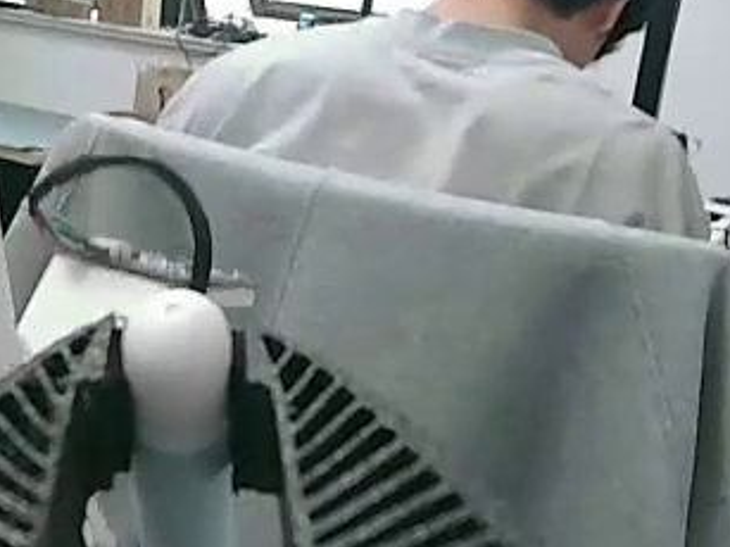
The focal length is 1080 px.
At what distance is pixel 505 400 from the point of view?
0.636m

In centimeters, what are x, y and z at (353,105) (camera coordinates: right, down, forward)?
(-0.8, -12.2, 78.6)

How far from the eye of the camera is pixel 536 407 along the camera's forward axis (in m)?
0.635

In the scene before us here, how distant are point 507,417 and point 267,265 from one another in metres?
0.167

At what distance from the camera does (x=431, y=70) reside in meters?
0.800

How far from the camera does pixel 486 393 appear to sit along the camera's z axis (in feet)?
2.089

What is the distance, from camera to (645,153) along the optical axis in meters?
0.758

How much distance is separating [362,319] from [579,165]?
20.3cm

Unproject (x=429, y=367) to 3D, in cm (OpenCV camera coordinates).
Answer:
(3.6, 5.4, 64.2)

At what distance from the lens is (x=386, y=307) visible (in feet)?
2.125

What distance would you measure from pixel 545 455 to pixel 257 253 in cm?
20.4

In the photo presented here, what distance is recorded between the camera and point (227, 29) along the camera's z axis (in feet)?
8.620

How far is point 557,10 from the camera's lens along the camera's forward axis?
0.892m

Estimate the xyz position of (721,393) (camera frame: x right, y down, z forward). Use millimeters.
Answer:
(194, 64, 631)

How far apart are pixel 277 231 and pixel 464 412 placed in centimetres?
15.4

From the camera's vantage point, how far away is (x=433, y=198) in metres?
0.647
